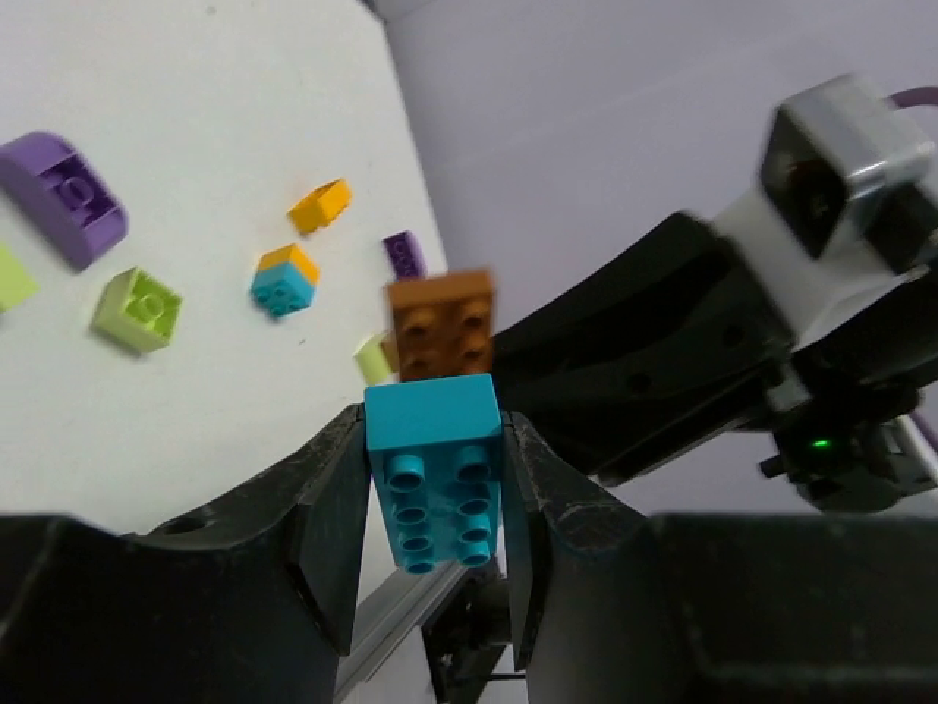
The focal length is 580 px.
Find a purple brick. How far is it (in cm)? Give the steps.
Pixel: (47, 176)
Opposite edges: (30, 218), (89, 168)
Span in pixels = sqrt((89 - 30)^2 + (218 - 168)^2) = 77 px
Actual span ≈ 3.8 cm
Distance = focal length * actual span / span in pixels = 580 * 3.8 / 77 = 28.6 cm
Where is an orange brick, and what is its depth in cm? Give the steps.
Pixel: (441, 314)
Opposite edges: (395, 332), (491, 320)
Span in pixels = sqrt((491 - 395)^2 + (332 - 320)^2) = 97 px
Actual span ≈ 2.9 cm
Distance = focal length * actual span / span in pixels = 580 * 2.9 / 97 = 17.3 cm
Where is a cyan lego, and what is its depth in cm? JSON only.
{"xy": [431, 431], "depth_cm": 13.4}
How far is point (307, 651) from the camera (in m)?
0.085
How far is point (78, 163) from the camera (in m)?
0.285
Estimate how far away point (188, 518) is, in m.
0.078
